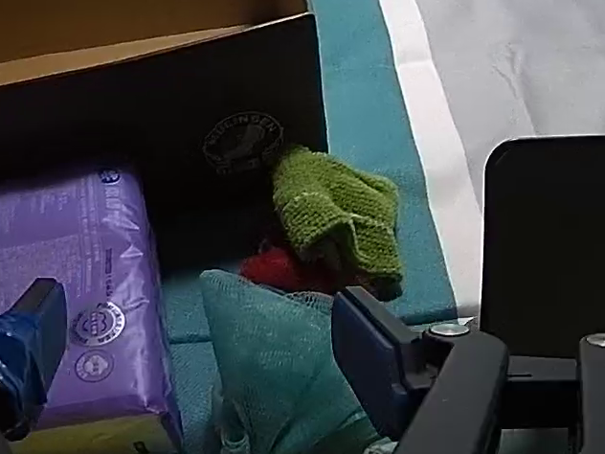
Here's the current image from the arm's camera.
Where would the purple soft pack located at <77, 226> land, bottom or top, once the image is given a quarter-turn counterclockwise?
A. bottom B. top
A.
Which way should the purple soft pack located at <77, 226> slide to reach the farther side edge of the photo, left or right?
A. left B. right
B.
